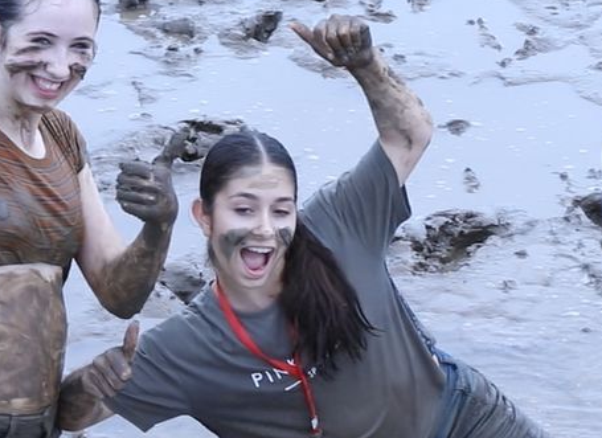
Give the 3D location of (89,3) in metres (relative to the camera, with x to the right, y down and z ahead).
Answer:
(-0.43, -0.44, 3.68)

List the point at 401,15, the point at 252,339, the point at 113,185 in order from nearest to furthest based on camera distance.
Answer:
the point at 252,339 < the point at 113,185 < the point at 401,15

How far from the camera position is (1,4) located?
143 inches

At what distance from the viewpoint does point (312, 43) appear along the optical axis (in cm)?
377

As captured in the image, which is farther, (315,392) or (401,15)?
(401,15)

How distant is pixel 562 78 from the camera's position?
28.0 feet

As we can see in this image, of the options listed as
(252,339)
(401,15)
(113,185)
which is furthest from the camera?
(401,15)

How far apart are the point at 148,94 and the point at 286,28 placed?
1.14m

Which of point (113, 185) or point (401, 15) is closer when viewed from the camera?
point (113, 185)

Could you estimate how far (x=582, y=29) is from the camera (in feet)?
30.0

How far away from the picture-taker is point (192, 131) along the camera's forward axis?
800 cm

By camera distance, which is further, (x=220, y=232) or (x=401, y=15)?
(x=401, y=15)

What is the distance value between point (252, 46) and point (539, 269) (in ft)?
8.80

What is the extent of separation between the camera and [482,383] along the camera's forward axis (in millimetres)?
3988

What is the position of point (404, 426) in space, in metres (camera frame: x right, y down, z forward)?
(0.22, 0.44, 3.77)

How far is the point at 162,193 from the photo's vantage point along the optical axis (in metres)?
3.57

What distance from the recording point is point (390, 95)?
3.81 m

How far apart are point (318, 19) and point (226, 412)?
19.2ft

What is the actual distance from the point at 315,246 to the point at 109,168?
4.15 meters

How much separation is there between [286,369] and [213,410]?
181mm

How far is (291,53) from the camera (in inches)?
353

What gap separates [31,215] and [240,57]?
5.30 meters

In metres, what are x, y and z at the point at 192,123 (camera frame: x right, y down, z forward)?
(-0.48, -0.42, 8.08)
